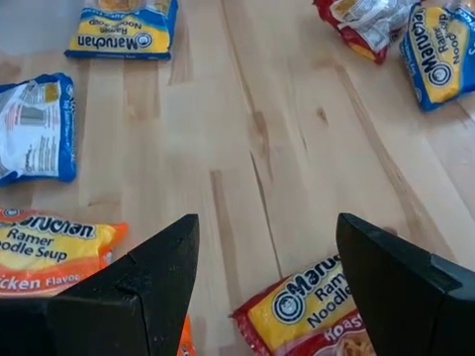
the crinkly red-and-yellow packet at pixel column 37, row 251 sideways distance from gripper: left by 0.18 metres
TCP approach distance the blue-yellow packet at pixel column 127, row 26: 0.33 metres
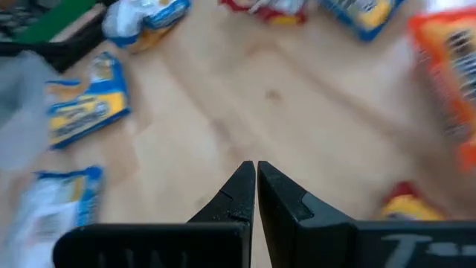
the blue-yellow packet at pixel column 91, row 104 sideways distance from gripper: left by 0.21 metres
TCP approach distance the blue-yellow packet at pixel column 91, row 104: 0.22 metres
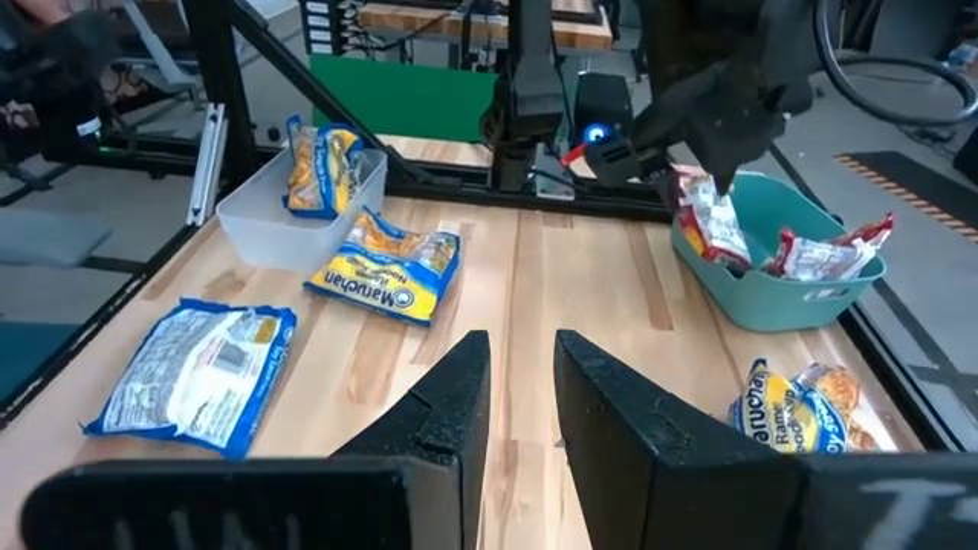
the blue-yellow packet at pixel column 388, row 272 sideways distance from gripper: left by 0.11 metres
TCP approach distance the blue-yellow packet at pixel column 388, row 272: 0.36 metres
